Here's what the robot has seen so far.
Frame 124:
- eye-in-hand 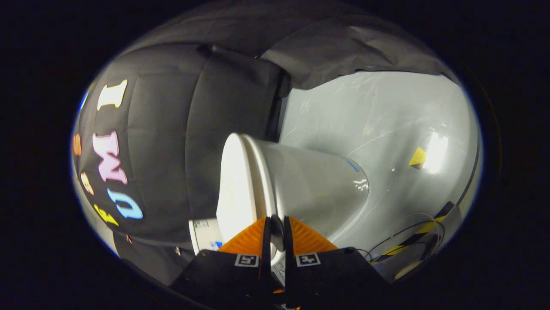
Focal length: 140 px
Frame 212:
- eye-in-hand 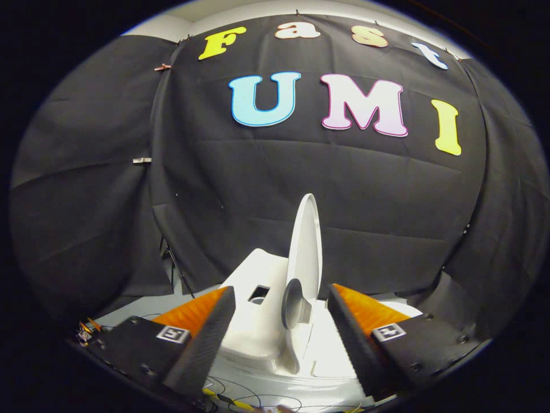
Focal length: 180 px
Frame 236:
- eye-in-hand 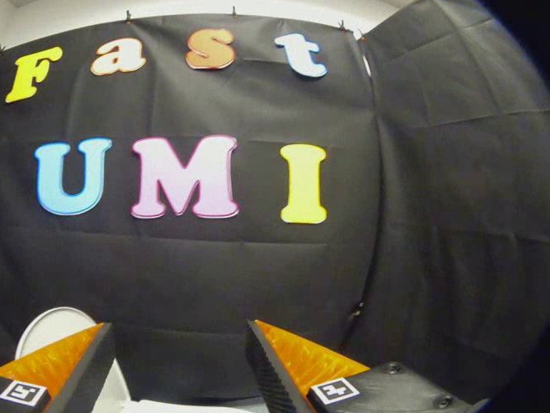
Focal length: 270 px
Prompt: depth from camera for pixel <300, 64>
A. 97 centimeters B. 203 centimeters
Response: A

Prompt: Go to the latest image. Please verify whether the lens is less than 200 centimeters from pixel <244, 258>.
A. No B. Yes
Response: B

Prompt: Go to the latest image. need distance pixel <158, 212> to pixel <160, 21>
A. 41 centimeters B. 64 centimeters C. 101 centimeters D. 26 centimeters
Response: C

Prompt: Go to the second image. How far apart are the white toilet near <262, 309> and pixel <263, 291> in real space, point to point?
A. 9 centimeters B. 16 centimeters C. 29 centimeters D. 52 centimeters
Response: A

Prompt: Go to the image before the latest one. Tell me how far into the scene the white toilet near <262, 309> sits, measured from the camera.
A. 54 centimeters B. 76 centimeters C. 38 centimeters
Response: C

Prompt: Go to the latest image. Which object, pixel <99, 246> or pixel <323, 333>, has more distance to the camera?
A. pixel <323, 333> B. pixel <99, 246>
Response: A

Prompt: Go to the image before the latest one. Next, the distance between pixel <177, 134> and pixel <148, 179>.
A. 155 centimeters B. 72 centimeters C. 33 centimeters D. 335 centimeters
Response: C

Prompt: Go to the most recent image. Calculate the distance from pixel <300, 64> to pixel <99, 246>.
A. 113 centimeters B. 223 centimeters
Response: A

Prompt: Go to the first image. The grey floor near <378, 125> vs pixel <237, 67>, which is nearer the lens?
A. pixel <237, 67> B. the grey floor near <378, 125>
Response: B

